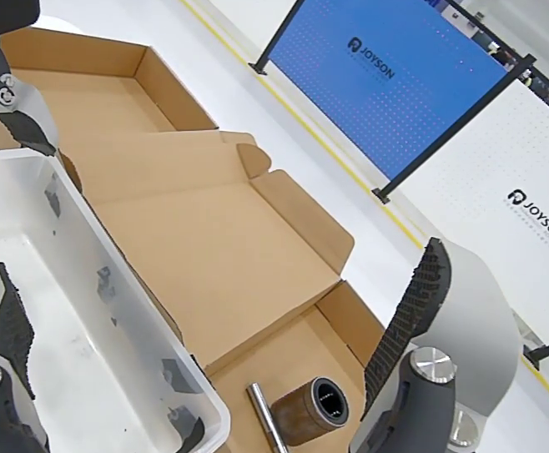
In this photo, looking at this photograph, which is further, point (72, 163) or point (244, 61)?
point (244, 61)

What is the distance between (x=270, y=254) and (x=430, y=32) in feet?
8.40

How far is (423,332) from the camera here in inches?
3.67

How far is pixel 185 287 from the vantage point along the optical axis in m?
0.40

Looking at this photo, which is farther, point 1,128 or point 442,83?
point 442,83

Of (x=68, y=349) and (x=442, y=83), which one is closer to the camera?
(x=68, y=349)

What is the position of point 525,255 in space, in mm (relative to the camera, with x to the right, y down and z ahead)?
(1483, 183, 2611)

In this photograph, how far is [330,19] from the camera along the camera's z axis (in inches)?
111.90

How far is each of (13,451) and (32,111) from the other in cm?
22.2

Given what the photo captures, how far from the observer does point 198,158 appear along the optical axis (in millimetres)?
562

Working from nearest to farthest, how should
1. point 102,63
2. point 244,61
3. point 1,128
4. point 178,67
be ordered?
point 1,128, point 102,63, point 178,67, point 244,61

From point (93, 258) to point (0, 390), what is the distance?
288mm

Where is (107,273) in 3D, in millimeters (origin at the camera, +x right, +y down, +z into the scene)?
(-148, 41, 332)

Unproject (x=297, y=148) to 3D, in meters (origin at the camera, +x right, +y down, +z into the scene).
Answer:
(0.096, -0.484, 2.607)

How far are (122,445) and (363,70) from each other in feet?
9.37

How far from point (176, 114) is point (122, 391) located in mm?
472

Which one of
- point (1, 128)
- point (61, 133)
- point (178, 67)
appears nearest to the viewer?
point (1, 128)

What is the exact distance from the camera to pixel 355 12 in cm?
275.8

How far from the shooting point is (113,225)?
1.340ft

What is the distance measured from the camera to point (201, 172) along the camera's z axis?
55.6 centimetres

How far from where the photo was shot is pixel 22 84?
0.23m

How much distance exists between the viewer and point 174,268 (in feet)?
1.35

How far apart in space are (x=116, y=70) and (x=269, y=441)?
614 millimetres
